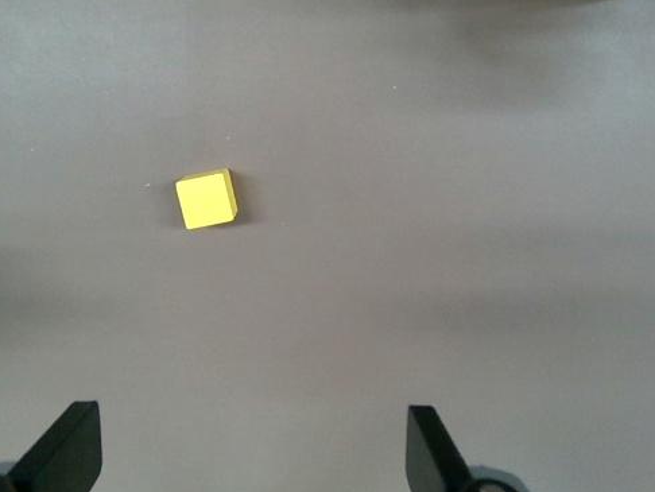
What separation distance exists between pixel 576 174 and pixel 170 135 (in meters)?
0.441

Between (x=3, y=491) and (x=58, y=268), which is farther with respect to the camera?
(x=58, y=268)

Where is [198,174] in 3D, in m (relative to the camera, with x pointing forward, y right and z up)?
(0.560, -0.141, 0.078)

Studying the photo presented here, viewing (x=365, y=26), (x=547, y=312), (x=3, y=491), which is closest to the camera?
(x=3, y=491)

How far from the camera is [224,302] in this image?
1.964 feet

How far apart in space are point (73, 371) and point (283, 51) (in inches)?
17.56

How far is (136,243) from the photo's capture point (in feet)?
1.892

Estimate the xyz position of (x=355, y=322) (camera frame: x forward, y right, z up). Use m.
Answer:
(0.612, 0.031, -0.089)

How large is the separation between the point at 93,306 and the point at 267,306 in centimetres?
20.3

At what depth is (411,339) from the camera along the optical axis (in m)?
0.619

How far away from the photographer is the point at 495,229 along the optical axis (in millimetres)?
591

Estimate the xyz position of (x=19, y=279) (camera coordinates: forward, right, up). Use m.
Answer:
(0.580, -0.357, -0.039)

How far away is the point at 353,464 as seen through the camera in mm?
659

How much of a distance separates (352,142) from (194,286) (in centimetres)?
24.1

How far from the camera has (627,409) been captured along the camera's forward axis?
65.4cm

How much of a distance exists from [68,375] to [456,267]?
18.77 inches

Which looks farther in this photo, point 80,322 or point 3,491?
point 80,322

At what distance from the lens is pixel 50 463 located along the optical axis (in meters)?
0.116

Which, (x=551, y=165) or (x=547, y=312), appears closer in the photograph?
(x=551, y=165)

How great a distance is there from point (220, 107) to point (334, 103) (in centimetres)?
12.2

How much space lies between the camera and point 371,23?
20.87 inches

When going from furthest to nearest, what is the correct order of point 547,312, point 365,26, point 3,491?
point 547,312
point 365,26
point 3,491

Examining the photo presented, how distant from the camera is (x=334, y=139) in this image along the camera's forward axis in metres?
0.558
